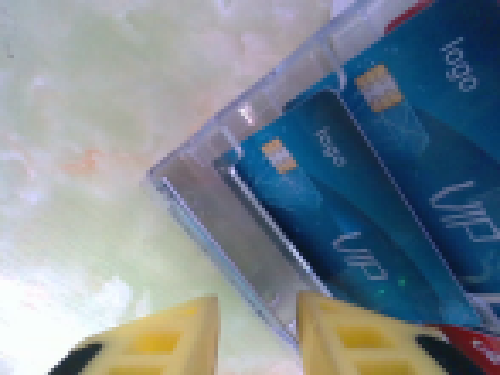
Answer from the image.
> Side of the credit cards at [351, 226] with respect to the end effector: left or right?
Right
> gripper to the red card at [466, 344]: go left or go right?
Right
